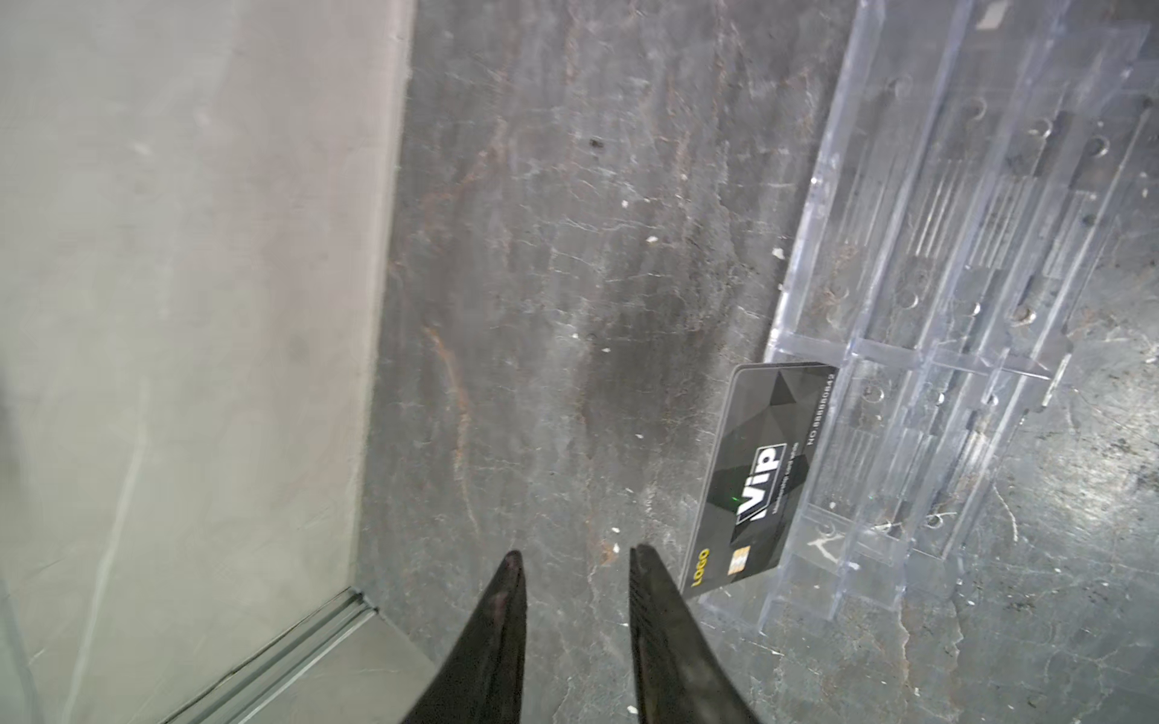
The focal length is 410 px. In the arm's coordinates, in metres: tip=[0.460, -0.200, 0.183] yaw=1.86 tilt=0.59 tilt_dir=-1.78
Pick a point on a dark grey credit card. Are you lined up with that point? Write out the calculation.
Dark grey credit card: at (774, 415)
Where the gripper would land: (721, 385)
Error right in the picture: about 0.034 m
Error up in the picture: about 0.019 m (measured parallel to the ground, though from here the point appears below the landing spot)
Picture right, in the arm's axes = (cos(yaw), sin(yaw)) = (cos(1.86), sin(1.86)) = (-0.285, 0.958)
Picture up, in the arm's axes = (-sin(yaw), cos(yaw)) = (-0.958, -0.285)
Move = error right * picture right + error up * picture up = 0.034 * (-0.285, 0.958) + 0.019 * (-0.958, -0.285) = (-0.028, 0.027) m
Target = tip + move = (0.460, -0.200) + (-0.028, 0.027) = (0.432, -0.173) m
Distance to move = sqrt((-0.028)^2 + 0.027^2) = 0.039 m
Lined up (within 0.02 m)? 0.039 >= 0.02, so no
